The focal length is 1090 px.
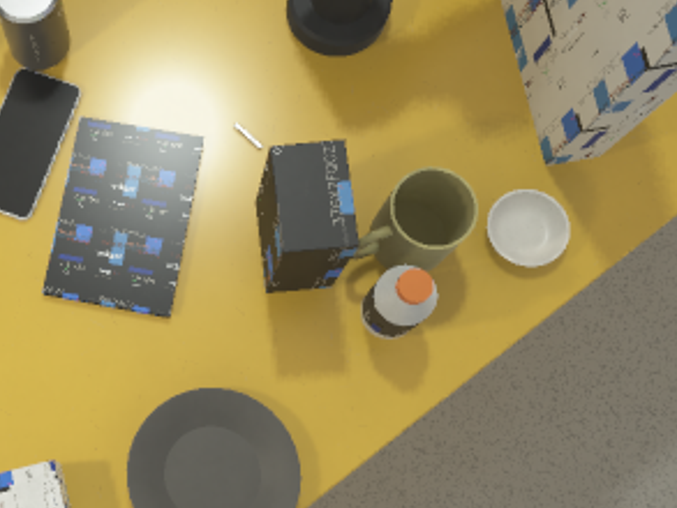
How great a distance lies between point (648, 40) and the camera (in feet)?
3.05

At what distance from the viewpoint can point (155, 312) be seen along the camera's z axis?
1.06 m

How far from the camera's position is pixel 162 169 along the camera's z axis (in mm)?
1100

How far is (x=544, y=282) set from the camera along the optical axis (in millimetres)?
1142

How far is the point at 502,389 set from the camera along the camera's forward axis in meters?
1.76

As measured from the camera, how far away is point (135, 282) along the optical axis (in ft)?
3.51
